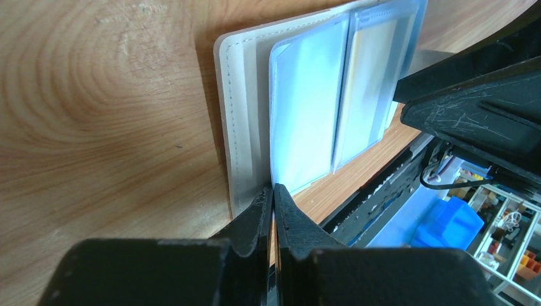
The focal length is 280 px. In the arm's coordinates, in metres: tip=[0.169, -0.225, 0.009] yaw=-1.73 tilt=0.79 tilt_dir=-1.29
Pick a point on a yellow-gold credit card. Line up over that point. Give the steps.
Yellow-gold credit card: pixel (370, 83)
Going straight down, the gripper lands at: (266, 183)
Gap right in the picture ≈ 0.073 m
Gap up in the picture ≈ 0.044 m
Picture right, in the arm's axes = (cos(yaw), sin(yaw)) = (cos(-1.73), sin(-1.73)) = (-0.159, -0.987)
Picture up, in the arm's axes = (-sin(yaw), cos(yaw)) = (0.987, -0.159)
Move = gap right × picture right + gap up × picture up = 0.073 × (-0.159, -0.987) + 0.044 × (0.987, -0.159) = (0.032, -0.079) m
New position = tip + move = (0.169, -0.225) + (0.032, -0.079) = (0.201, -0.304) m
Length of the move = √(0.032² + (-0.079)²) = 0.085 m
Lined up to begin with (within 0.02 m)? 0.085 ≥ 0.02, so no
